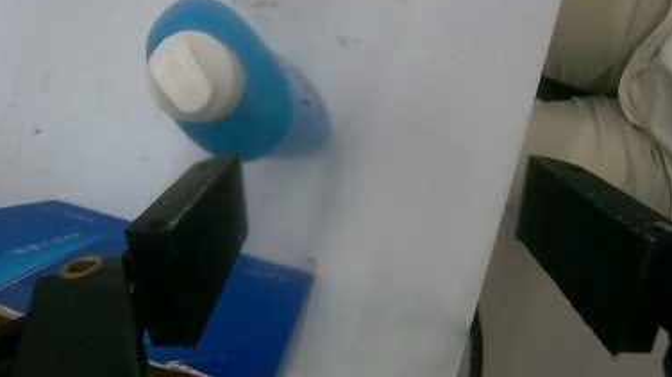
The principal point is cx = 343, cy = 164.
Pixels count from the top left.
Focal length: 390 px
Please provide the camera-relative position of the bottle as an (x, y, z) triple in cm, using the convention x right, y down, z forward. [-3.9, -2.5, 14.2]
